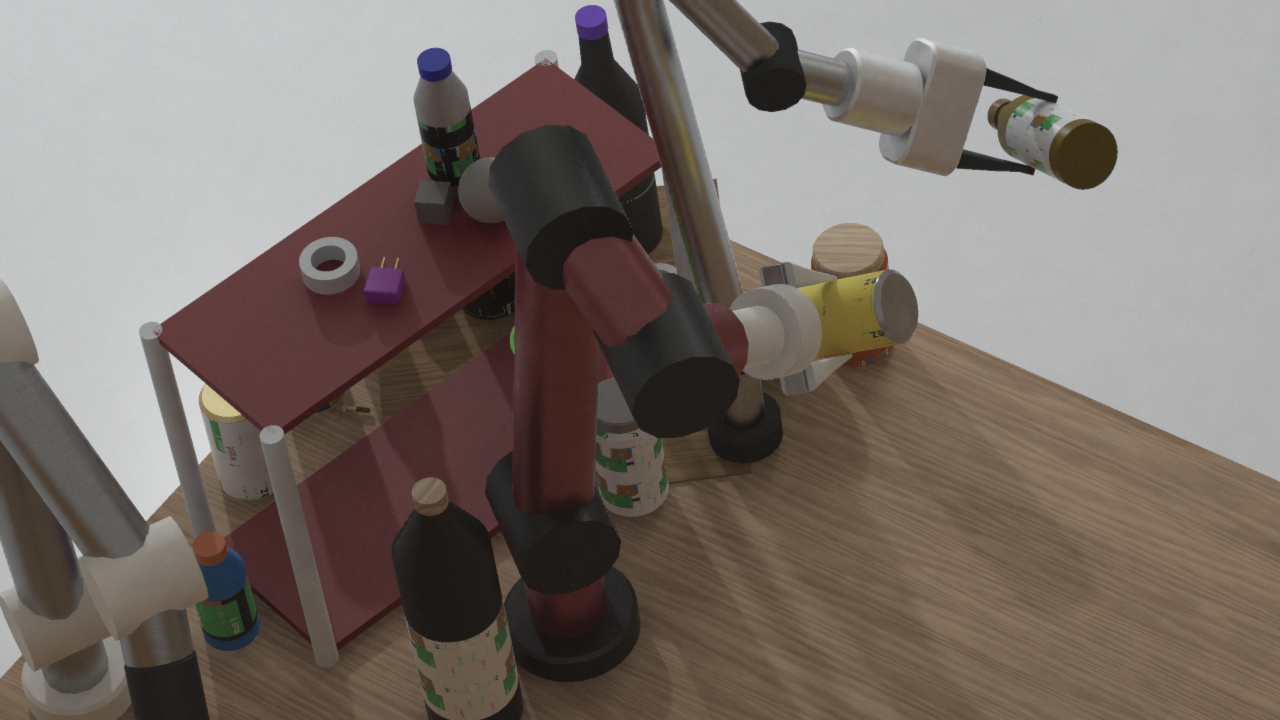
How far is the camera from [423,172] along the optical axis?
4.396m

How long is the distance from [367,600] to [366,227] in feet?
1.182

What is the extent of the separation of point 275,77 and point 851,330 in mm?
2032

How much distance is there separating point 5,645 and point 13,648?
0.036ft

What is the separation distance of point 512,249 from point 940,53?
424mm

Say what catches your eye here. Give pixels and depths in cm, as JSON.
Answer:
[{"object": "can", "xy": [864, 312], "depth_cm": 420.2}, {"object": "plug", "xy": [384, 284], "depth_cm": 428.6}]

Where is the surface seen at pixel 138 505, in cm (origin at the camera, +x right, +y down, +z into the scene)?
(-58.9, 17.1, 566.2)

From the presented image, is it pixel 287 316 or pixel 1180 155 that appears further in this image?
pixel 1180 155

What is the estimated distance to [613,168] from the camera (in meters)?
4.374

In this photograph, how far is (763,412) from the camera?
14.859 ft

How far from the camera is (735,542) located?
448.6 cm

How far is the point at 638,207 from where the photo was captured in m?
4.683

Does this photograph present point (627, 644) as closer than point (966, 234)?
Yes

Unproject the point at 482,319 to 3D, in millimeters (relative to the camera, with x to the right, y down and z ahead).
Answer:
(-153, -39, 4693)

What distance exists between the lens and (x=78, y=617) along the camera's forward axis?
4.329 m

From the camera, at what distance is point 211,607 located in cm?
441.5

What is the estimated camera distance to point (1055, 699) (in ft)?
14.195

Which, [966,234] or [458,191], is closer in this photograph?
[458,191]
